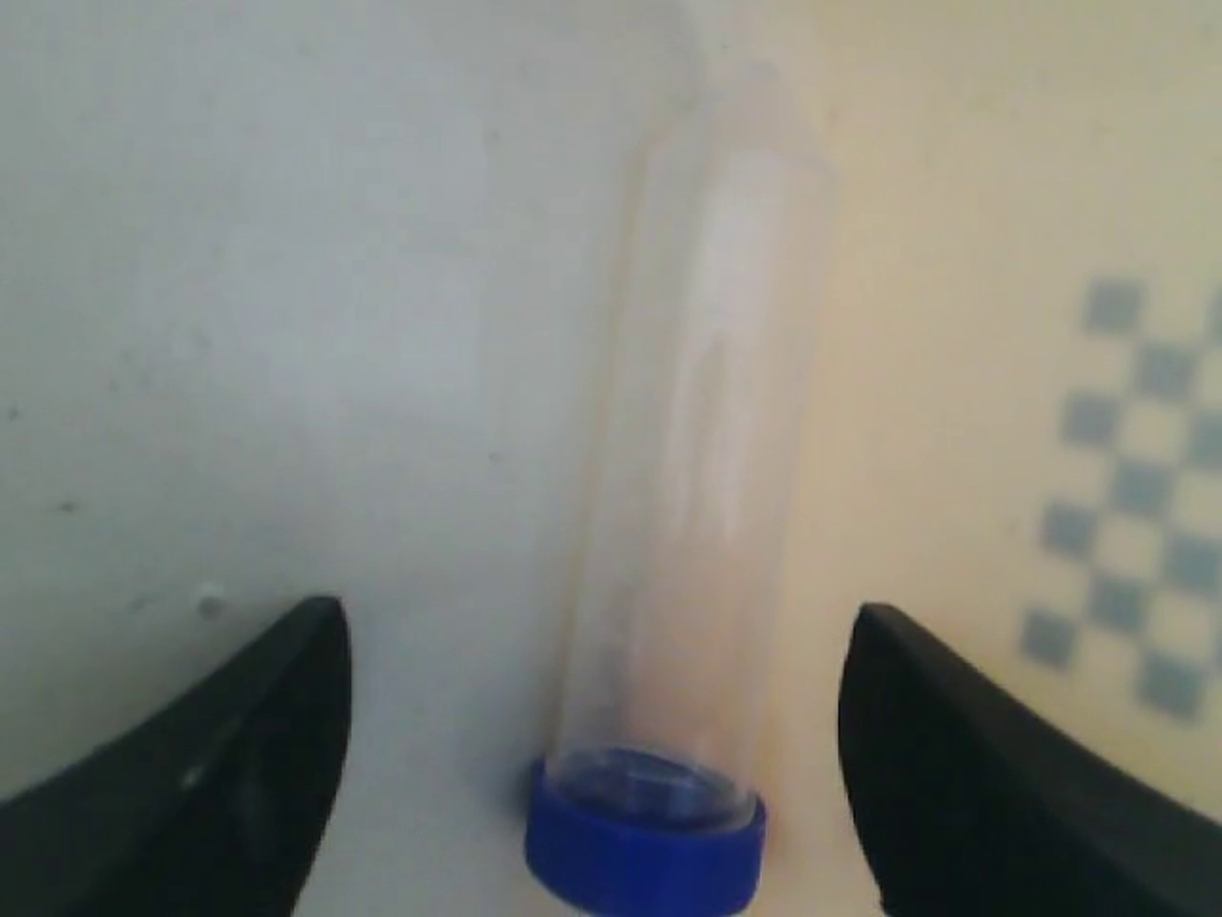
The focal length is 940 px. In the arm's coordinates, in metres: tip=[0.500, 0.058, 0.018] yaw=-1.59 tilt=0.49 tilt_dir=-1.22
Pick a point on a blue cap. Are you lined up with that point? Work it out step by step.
Blue cap: pixel (648, 853)
Spot straight below the gripper: (551, 622)
Error right in the picture ≈ 0.000 m
Error up in the picture ≈ -0.019 m
Picture right, in the arm's axes = (cos(yaw), sin(yaw)) = (cos(-1.59), sin(-1.59)) = (-0.019, -1.000)
Picture up, in the arm's axes = (-sin(yaw), cos(yaw)) = (1.000, -0.019)
Move = error right × picture right + error up × picture up = 0.000 × (-0.019, -1.000) + (-0.019) × (1.000, -0.019) = (-0.019, 0.000) m
New position = tip + move = (0.500, 0.058) + (-0.019, 0.000) = (0.481, 0.058) m
Distance to move = √((-0.019)² + 0.000²) = 0.019 m
Lined up (within 0.02 m)? 0.019 < 0.02, so yes
